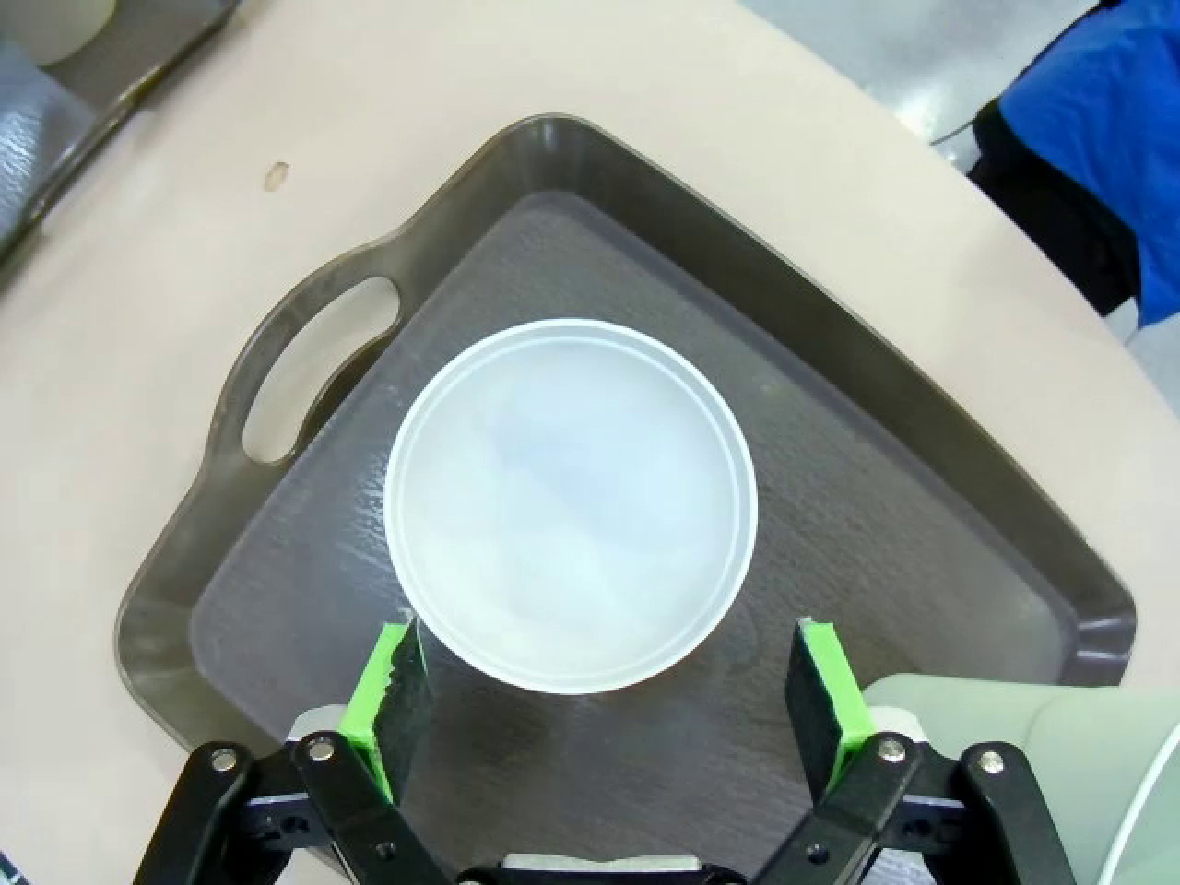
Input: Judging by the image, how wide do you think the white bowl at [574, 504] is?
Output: Looks like 11.4 cm.
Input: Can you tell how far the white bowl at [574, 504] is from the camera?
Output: It's about 24.2 cm away.
